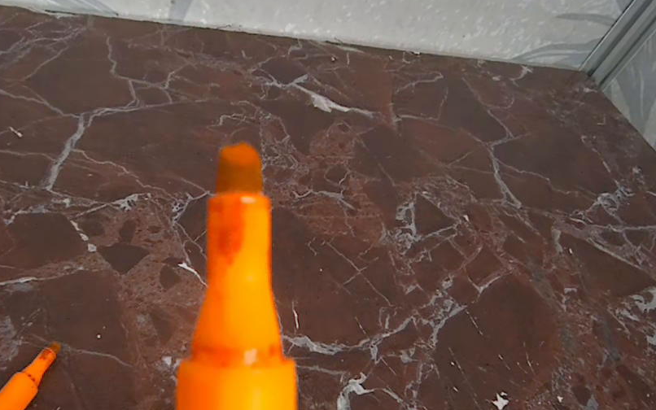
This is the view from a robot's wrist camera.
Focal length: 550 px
1. Would you say the point at <520, 91> sits under 40 centimeters away from the camera? True or false?
False
2. The point at <545, 168> and the point at <230, 202>: which of them is farther from the lens?
point at <545, 168>
3. I'd like the distance from the camera to the point at <219, 320>. (in cm) Number only.
6.4
4. Which is nearer to us in this shot, the point at <32, 54> or the point at <84, 167>?
point at <84, 167>
5. What's the distance between the point at <483, 63> and the point at <520, 91> in cm? Number only.
5.4
6. Is the separation between the point at <483, 63> and the camera under 50 centimeters? True or false?
False
